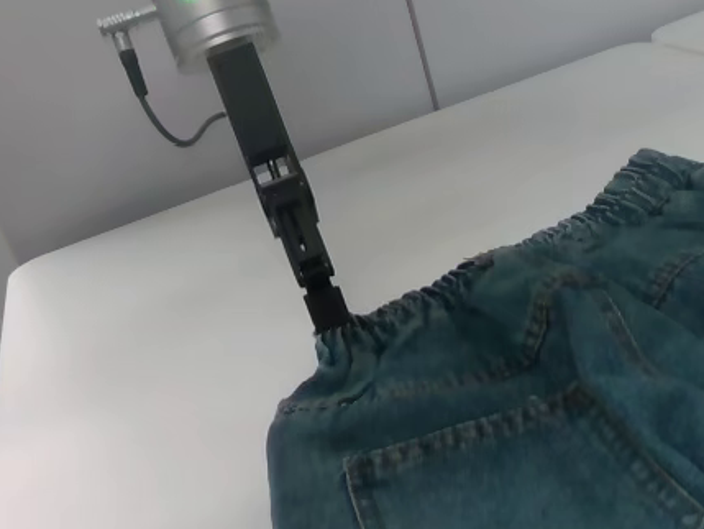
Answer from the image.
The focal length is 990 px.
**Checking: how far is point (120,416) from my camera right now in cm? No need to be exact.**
Approx. 55cm.

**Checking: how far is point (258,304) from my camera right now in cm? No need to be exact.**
Approx. 63cm.

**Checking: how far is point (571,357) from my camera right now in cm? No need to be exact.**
Approx. 46cm.

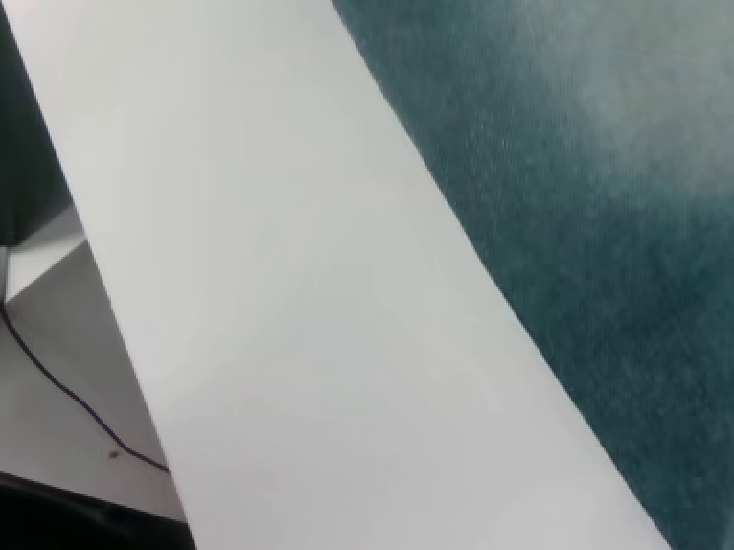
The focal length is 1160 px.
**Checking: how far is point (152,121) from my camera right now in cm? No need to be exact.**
Approx. 37cm.

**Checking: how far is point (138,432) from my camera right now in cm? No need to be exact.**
Approx. 83cm.

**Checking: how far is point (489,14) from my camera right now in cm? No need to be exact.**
Approx. 30cm.

